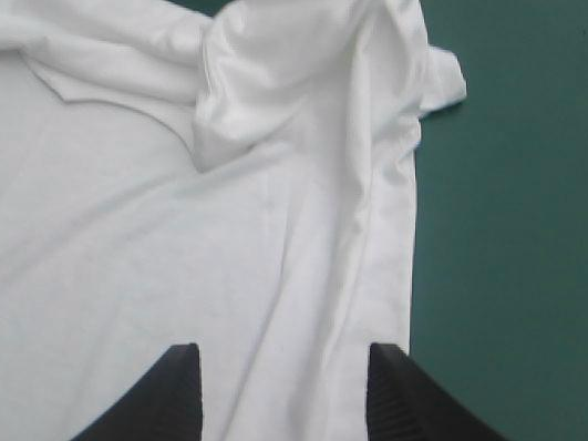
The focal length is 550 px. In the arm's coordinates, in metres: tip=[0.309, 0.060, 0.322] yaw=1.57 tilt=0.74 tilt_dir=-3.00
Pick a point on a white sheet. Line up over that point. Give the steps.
White sheet: at (234, 217)
Spot straight below the gripper: (319, 428)
Offset right in the picture ≈ -0.062 m
Offset up in the picture ≈ 0.147 m
Picture right, in the arm's axes = (cos(yaw), sin(yaw)) = (cos(1.57), sin(1.57)) = (0.001, 1.000)
Picture up, in the arm's axes = (-sin(yaw), cos(yaw)) = (-1.000, 0.001)
Move = offset right × picture right + offset up × picture up = -0.062 × (0.001, 1.000) + 0.147 × (-1.000, 0.001) = (-0.147, -0.062) m
Target = tip + move = (0.309, 0.060) + (-0.147, -0.062) = (0.162, -0.002) m
Distance to move = √((-0.147)² + (-0.062)²) = 0.160 m
Lined up before the move (within 0.02 m)? 0.160 ≥ 0.02, so no
